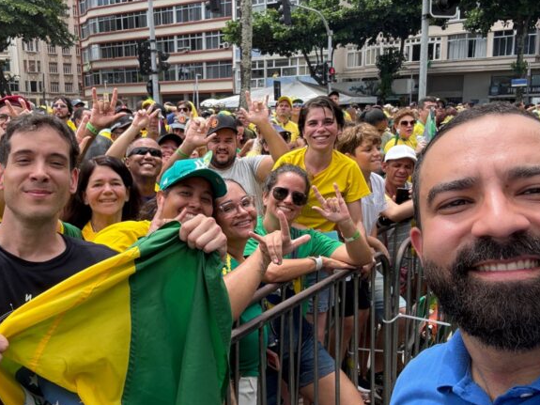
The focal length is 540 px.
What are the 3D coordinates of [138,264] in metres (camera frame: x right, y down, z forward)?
(-0.49, 0.23, 1.98)

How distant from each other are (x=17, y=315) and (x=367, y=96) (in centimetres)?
4423

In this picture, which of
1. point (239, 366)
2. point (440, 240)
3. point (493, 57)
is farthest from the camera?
point (493, 57)

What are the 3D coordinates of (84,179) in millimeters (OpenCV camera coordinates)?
(-1253, -158, 3544)

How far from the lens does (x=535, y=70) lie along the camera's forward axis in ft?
146

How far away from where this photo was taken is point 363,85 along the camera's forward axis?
49.1 m

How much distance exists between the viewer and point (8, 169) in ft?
7.32

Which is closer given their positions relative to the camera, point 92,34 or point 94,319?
point 94,319

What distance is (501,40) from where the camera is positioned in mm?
45053

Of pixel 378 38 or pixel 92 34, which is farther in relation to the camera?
pixel 92 34

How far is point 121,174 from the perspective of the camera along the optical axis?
3.60m

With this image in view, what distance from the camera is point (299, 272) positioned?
9.71ft

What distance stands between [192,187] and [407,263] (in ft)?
7.28

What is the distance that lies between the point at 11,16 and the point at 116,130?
28.7 m

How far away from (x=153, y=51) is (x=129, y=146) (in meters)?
14.5

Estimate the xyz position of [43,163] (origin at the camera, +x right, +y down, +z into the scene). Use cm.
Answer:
(-98, -17, 226)

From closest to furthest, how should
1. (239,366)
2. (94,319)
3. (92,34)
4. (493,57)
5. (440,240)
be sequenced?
(440,240) < (94,319) < (239,366) < (493,57) < (92,34)

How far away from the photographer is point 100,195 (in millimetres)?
3457

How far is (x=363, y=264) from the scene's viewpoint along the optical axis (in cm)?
334

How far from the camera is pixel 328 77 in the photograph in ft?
91.5

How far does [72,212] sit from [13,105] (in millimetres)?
3412

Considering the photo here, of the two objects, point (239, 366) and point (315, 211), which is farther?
point (315, 211)

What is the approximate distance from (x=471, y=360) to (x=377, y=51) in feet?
170
